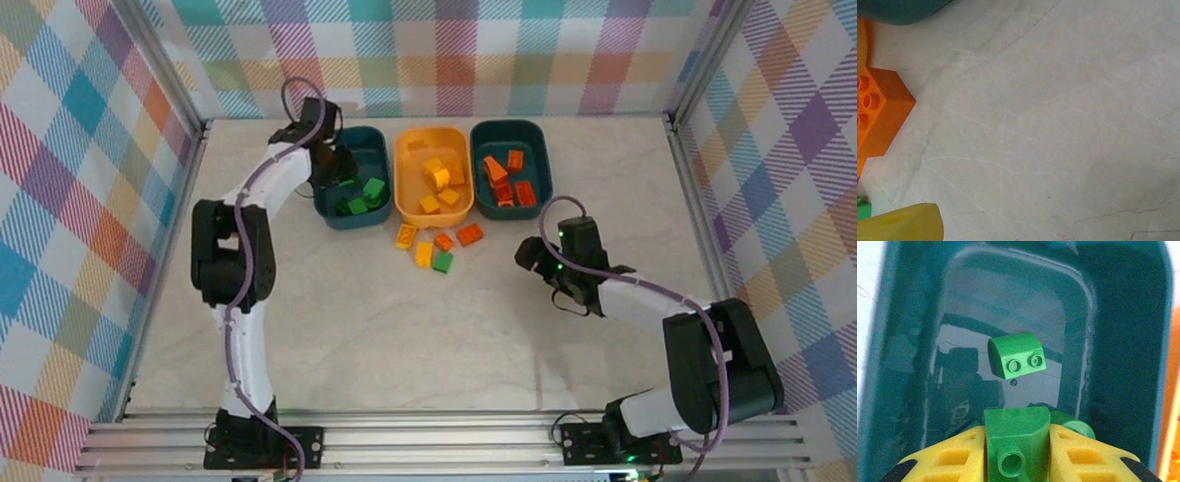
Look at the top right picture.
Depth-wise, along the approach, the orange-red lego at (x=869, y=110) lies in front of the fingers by 8.9 cm.
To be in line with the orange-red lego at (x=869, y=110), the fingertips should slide 11.6 cm to the left.
